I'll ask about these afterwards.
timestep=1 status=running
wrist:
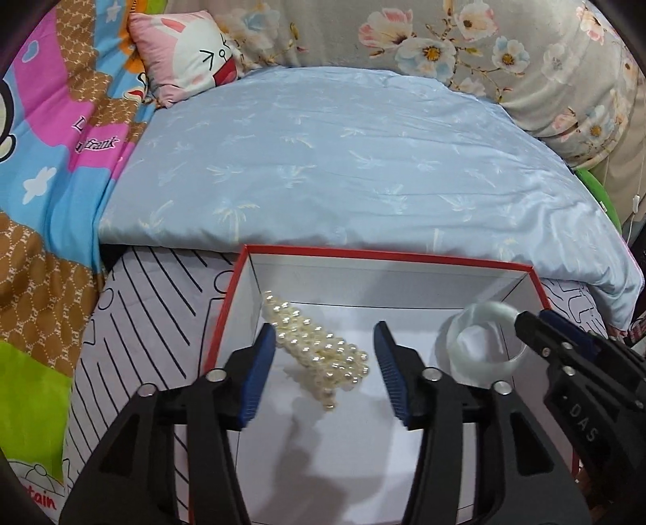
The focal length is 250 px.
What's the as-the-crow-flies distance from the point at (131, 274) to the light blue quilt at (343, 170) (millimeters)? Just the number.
259
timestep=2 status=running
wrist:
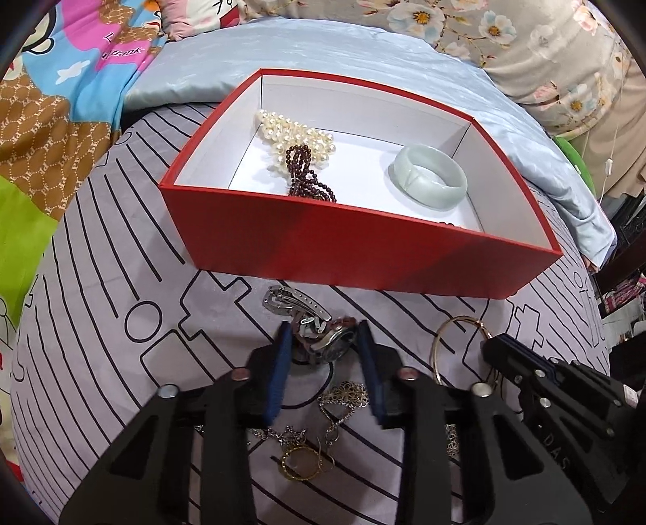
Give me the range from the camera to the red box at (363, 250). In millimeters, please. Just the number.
111
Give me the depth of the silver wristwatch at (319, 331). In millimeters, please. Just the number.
118
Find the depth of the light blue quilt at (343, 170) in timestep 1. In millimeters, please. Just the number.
265
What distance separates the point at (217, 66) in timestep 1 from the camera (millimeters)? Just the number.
527
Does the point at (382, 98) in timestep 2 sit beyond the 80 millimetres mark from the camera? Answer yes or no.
yes
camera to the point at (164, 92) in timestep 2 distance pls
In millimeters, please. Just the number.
208
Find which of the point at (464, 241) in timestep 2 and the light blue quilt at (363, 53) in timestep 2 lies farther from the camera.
light blue quilt at (363, 53) in timestep 2
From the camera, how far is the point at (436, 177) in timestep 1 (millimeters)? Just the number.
276
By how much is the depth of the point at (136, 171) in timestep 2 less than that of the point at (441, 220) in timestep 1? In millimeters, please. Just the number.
54
